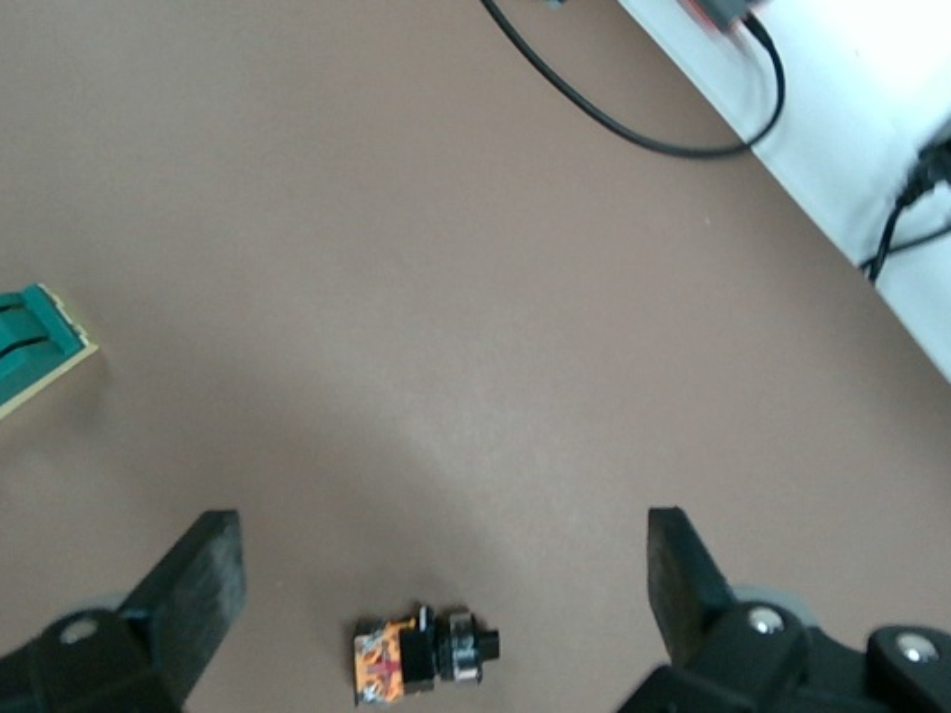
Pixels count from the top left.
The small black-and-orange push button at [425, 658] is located 23.8 cm from the end effector's fingertips.
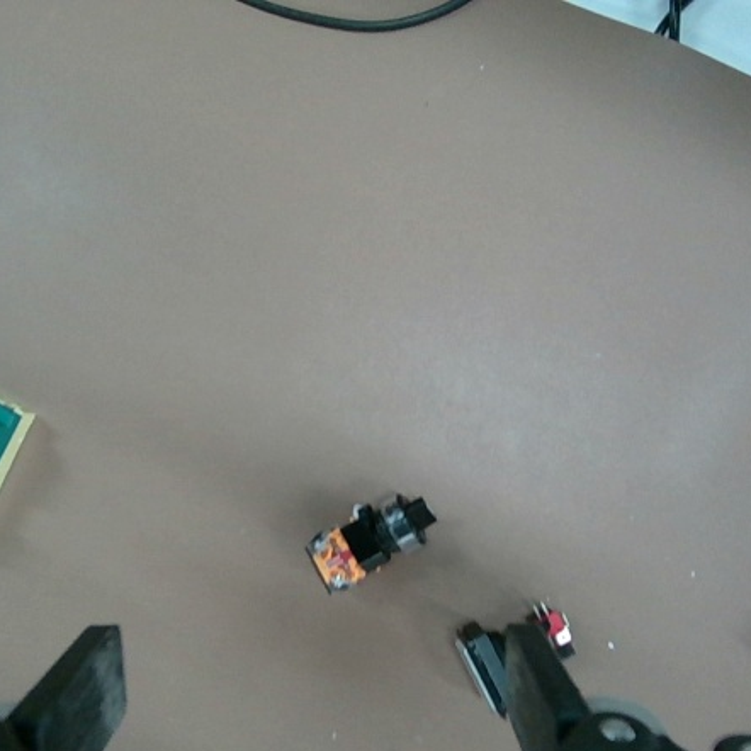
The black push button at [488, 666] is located 25.2 cm from the end effector's fingertips.
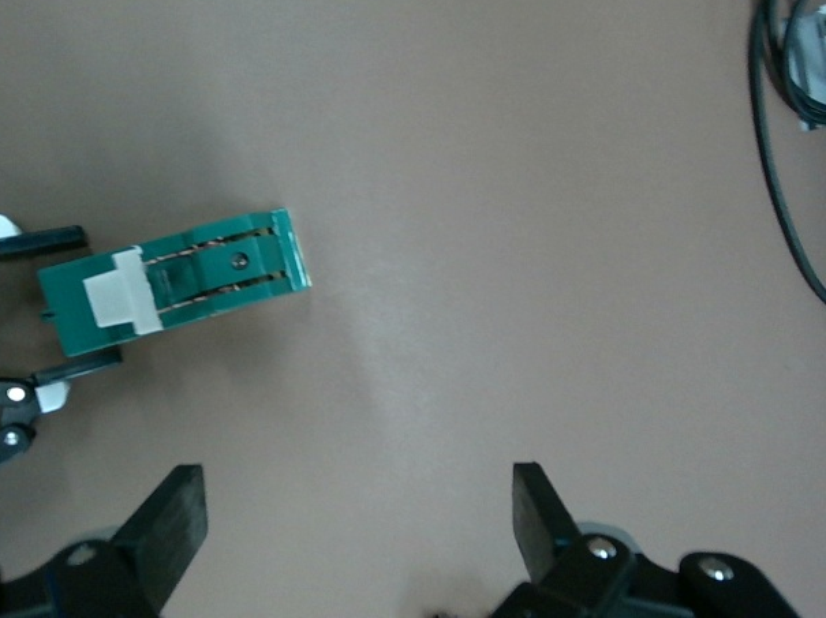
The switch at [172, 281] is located 14.3 cm from the end effector's fingertips.
